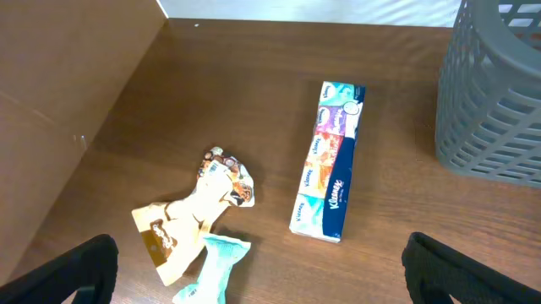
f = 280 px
Query: Suppose the Kleenex tissue pack got nudged directly toward the teal packet at [228, 249]. Would it move to the left or right in the image?
Result: Left.
Query: From the camera's viewpoint, would 'go right of the Kleenex tissue pack' be a good hint for finding the teal packet at [228, 249]?
Result: No.
